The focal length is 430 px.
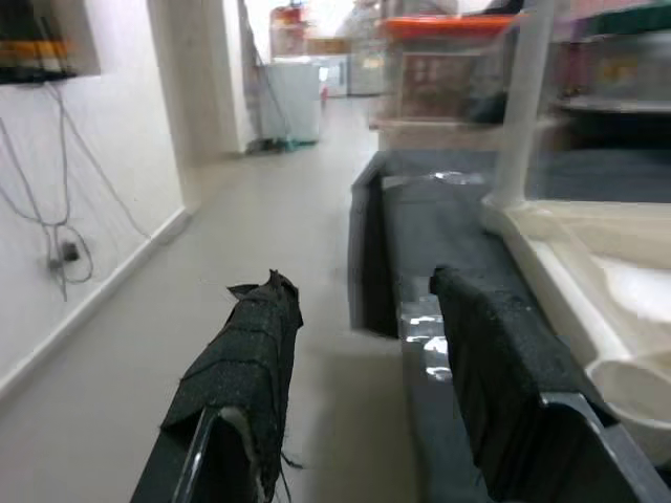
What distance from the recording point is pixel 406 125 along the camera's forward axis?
120.5 centimetres

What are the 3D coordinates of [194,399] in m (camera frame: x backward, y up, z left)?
(-0.063, -0.022, 0.022)

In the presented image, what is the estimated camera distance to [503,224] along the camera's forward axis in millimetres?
503

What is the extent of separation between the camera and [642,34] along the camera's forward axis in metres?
0.867

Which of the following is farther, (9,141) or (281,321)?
(9,141)

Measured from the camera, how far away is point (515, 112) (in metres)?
0.481

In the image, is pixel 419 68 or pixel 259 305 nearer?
pixel 259 305

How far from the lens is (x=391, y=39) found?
114.5 cm

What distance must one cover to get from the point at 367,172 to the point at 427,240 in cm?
42.2

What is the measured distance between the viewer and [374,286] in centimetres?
88.2

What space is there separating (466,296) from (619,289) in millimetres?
380

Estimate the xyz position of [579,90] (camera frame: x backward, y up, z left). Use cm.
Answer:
(-106.1, 40.6, -59.8)

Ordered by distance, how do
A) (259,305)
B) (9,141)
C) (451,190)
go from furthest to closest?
1. (9,141)
2. (451,190)
3. (259,305)

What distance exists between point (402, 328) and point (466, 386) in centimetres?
27.5

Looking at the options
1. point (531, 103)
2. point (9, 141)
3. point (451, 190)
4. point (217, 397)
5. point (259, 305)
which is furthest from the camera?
point (9, 141)

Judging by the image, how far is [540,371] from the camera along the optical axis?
0.209 ft

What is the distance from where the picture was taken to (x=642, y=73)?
874mm

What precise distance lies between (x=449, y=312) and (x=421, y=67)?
47.33 inches

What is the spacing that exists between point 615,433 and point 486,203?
20.01 inches

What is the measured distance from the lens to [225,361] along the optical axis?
6.9cm

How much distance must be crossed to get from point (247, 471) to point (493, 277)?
399mm

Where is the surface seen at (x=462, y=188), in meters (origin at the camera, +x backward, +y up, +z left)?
(-0.680, 0.102, -0.195)

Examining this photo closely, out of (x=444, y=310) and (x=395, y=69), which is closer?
(x=444, y=310)
